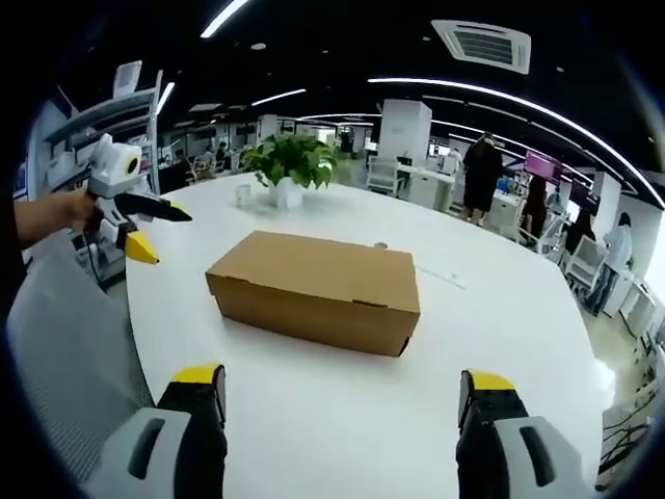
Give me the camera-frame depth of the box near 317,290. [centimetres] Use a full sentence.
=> Seen from the camera, the box near 317,290 lies at a depth of 26.3 centimetres.
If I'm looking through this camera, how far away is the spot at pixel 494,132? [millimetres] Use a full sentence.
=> From where the picture was taken, the spot at pixel 494,132 is about 4205 millimetres away.
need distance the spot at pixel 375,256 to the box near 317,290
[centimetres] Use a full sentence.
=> The spot at pixel 375,256 and the box near 317,290 sit about 12.7 centimetres from each other.
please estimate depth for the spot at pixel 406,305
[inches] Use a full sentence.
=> The spot at pixel 406,305 lies at roughly 9.8 inches from the camera.
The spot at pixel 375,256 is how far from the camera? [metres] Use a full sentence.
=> The spot at pixel 375,256 is at a depth of 0.348 metres.
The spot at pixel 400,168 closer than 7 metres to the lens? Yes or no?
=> yes
